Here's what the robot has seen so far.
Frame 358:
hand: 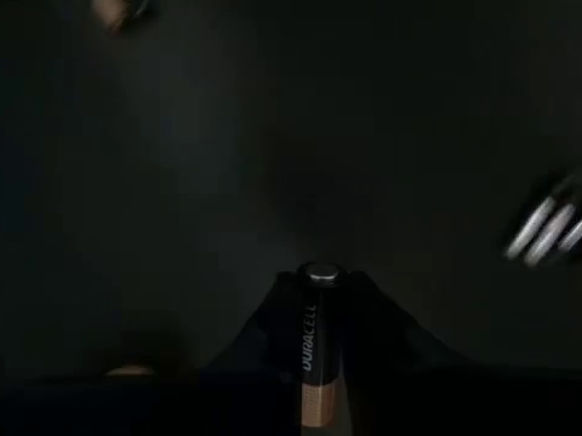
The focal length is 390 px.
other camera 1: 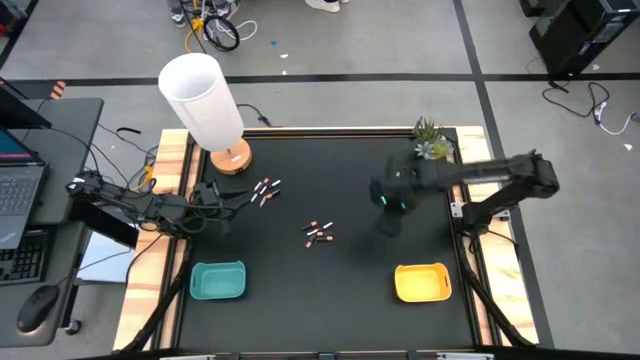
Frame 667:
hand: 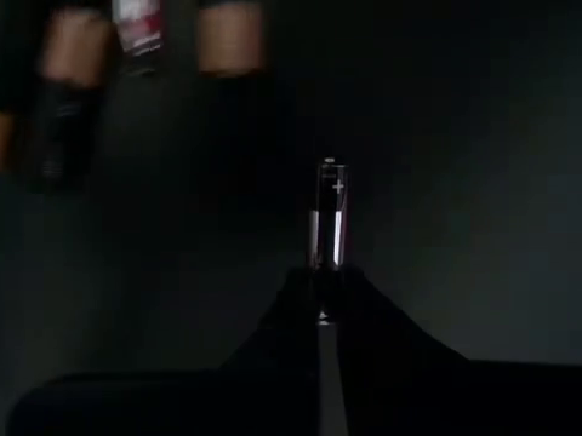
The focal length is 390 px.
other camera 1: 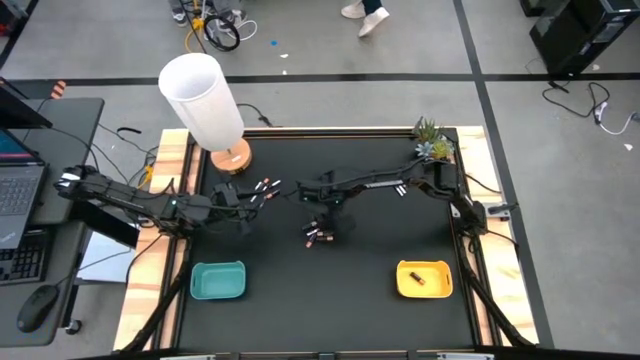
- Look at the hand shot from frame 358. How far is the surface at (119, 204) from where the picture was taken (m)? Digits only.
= 0.26
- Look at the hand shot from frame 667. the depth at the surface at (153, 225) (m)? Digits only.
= 0.13
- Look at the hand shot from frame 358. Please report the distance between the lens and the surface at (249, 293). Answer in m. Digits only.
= 0.27
